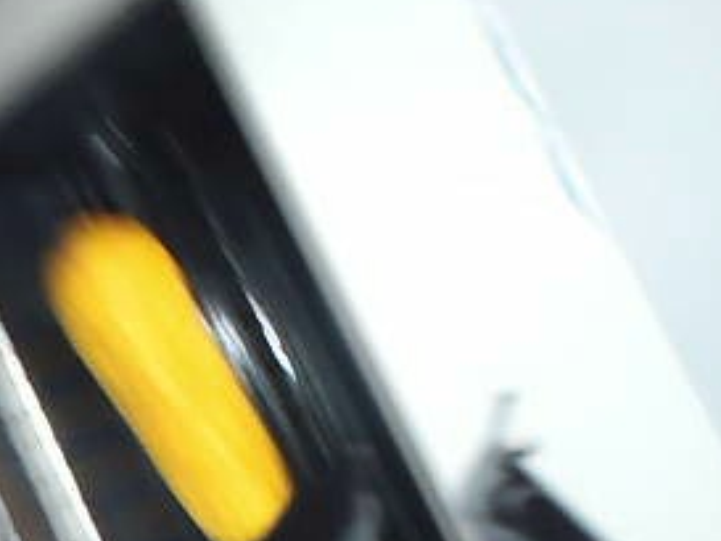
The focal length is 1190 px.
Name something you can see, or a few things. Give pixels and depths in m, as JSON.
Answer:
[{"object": "oven", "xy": [468, 207], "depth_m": 0.426}, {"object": "corn", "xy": [172, 378], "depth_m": 0.409}]

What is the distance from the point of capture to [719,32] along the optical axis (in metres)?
0.755

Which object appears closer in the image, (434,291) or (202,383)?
(434,291)

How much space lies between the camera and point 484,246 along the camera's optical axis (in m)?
0.422

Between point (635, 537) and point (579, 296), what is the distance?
9.8cm

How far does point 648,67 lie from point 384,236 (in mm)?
465

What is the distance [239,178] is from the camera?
506 millimetres

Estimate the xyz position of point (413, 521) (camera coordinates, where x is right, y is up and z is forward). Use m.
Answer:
(0.018, -0.086, 0.410)

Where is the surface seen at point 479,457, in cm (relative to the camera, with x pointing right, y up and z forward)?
(3.6, -5.7, 36.2)

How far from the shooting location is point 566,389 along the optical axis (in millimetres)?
422

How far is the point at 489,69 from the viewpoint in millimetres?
493

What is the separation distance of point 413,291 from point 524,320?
62 millimetres

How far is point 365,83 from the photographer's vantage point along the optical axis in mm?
411

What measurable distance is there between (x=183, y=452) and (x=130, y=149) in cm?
15.6

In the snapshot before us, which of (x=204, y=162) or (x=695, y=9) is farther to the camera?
(x=695, y=9)

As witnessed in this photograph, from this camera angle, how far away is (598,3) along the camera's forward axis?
0.796m

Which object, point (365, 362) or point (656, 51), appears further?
point (656, 51)

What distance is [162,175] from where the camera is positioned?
0.521 meters
